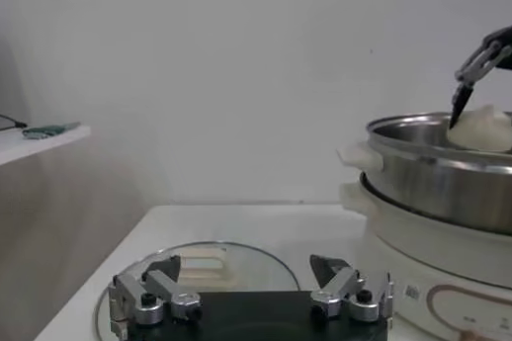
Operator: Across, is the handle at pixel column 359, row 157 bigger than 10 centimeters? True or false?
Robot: false
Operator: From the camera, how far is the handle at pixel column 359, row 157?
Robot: about 38.2 centimeters
